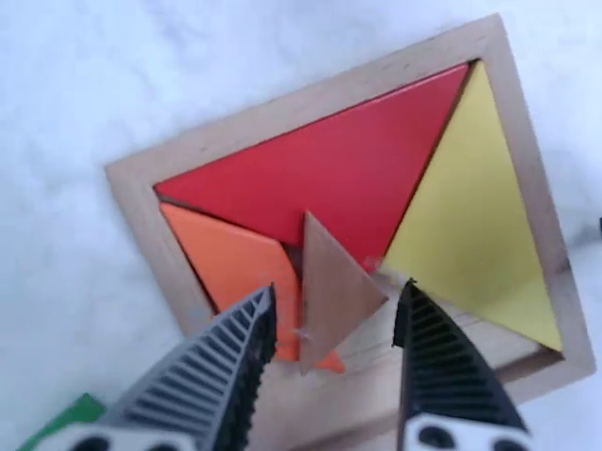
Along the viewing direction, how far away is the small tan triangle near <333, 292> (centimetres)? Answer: 12.8 centimetres.
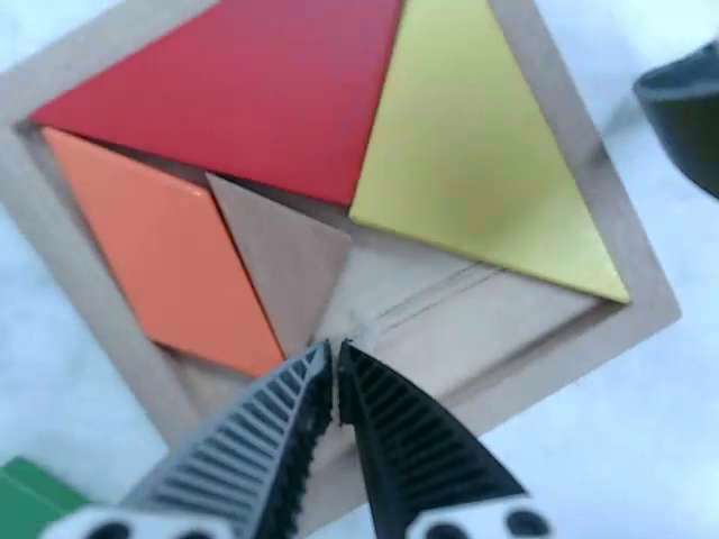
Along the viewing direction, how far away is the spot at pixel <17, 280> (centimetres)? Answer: 11.6 centimetres.
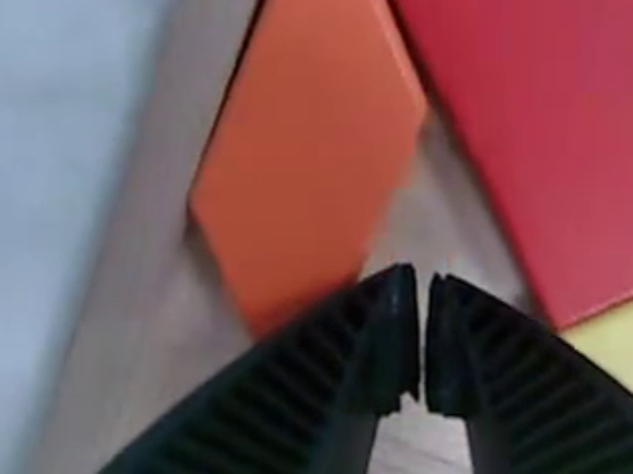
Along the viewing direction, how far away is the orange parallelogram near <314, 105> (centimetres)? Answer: 12.0 centimetres.
